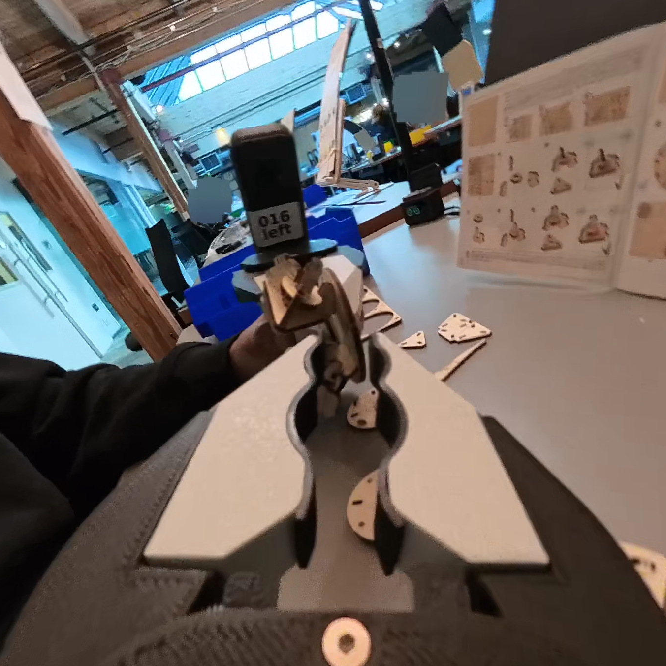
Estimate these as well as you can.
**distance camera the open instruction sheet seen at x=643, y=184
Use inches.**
about 11.0 inches

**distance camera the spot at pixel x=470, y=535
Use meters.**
about 0.063 meters

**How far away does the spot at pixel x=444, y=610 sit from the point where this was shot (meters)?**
about 0.052 meters

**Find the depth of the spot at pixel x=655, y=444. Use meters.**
about 0.178 meters

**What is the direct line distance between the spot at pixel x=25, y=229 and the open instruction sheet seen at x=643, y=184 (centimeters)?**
about 624.3 centimeters

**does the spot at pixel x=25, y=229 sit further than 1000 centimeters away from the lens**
no

